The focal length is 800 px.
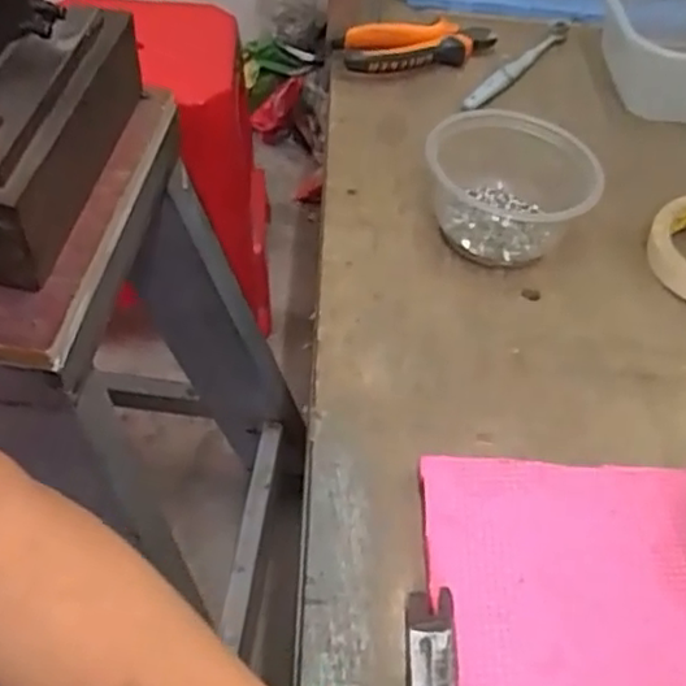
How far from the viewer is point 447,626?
0.364 metres

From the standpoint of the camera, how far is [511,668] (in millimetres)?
364

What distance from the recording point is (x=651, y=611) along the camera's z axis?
0.383m

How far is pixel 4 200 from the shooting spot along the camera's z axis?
49.0 centimetres

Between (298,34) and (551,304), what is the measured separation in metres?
1.356

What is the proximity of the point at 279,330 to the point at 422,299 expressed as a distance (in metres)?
0.892

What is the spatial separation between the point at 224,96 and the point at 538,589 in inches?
34.27

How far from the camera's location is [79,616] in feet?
1.040

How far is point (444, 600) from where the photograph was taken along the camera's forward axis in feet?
1.222

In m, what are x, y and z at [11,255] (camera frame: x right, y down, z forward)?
(-0.209, -0.057, 0.517)

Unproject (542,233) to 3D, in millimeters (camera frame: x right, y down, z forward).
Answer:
(137, -76, 539)

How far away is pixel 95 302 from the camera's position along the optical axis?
0.582 m

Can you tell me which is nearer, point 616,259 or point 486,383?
point 486,383

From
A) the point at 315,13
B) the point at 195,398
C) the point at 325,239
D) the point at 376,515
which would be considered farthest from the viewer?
the point at 315,13

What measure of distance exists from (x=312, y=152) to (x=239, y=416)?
30.01 inches

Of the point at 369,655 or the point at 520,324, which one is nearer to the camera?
the point at 369,655

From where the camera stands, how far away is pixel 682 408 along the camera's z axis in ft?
1.534

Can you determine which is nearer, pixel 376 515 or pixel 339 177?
pixel 376 515

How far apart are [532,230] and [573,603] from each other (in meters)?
0.254

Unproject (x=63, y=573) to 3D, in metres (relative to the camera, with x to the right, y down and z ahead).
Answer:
(-0.110, 0.090, 0.333)

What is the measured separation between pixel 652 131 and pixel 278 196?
106.3 centimetres

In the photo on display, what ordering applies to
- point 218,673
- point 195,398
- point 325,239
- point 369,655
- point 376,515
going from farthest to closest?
point 195,398, point 325,239, point 376,515, point 369,655, point 218,673

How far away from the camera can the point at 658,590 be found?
0.389 meters
